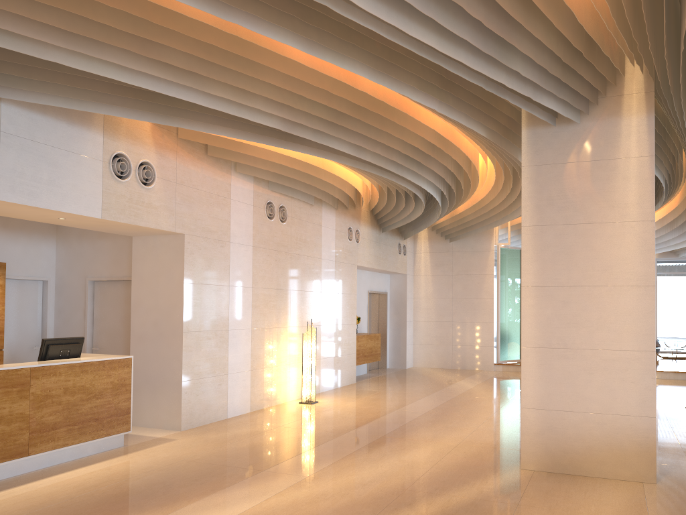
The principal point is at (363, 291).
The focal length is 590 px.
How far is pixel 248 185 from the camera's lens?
9.25m

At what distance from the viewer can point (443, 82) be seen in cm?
550

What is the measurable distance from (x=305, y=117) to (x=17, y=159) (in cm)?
283

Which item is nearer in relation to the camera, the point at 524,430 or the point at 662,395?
the point at 524,430

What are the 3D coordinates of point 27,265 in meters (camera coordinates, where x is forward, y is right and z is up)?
(8.62, -4.88, 0.39)

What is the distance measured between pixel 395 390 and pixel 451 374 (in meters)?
3.46

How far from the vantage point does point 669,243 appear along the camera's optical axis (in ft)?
57.5

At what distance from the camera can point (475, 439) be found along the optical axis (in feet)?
24.5

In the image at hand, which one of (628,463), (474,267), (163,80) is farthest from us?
(474,267)

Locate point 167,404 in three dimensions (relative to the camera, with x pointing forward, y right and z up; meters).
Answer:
(7.91, -2.61, -1.49)

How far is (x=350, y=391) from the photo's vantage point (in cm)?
1177

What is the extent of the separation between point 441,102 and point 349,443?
4046 millimetres

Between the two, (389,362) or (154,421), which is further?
(389,362)

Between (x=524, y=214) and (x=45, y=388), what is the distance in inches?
203

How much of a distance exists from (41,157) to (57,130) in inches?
14.5

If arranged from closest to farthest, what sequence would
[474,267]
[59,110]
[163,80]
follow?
[163,80] → [59,110] → [474,267]

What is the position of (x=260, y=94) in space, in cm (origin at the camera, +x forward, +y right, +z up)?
(569, -99, 189)

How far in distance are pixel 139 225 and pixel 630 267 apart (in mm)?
5474

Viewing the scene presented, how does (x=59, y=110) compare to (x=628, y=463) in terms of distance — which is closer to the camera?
(x=628, y=463)

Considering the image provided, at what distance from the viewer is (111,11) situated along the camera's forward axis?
4502mm

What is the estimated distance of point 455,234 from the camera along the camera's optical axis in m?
15.8

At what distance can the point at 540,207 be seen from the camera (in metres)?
6.10

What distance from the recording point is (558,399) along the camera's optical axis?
5978 mm
